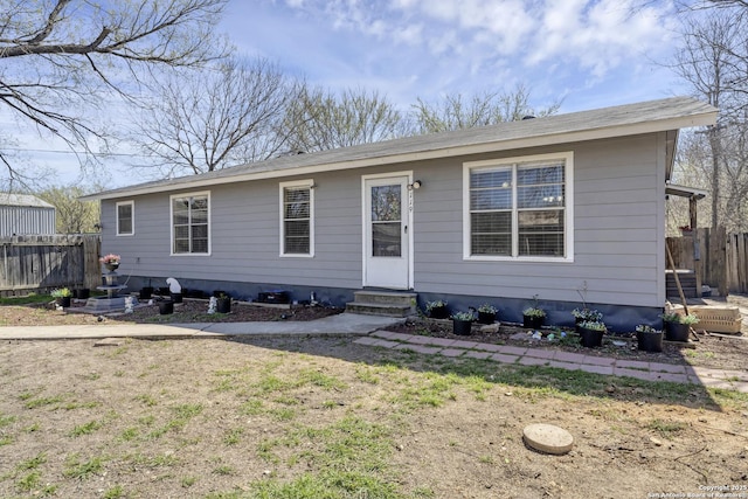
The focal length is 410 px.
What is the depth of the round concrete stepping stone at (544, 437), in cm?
259.8
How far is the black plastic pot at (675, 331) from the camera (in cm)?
501.2
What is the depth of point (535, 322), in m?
5.797
